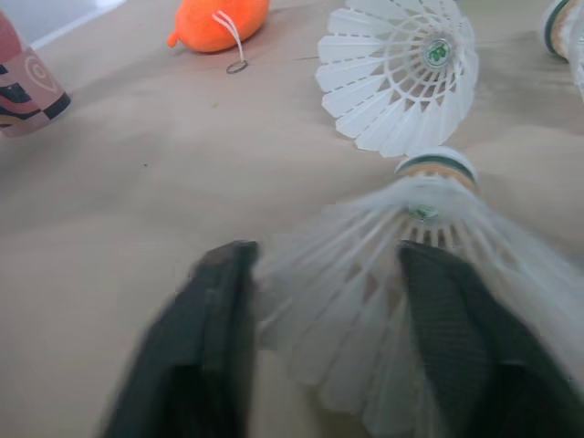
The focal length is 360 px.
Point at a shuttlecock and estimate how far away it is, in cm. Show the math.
Pixel: (396, 77)
Edge pixels: (317, 78), (476, 78)
Apparent span = 476 - 317 = 159 px
Physical span: about 7.2 cm
Depth = focal length * physical span / apparent span = 360 * 7.2 / 159 = 16.3 cm
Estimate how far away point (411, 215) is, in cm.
11.3
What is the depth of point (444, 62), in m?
0.16
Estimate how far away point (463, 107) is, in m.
0.16
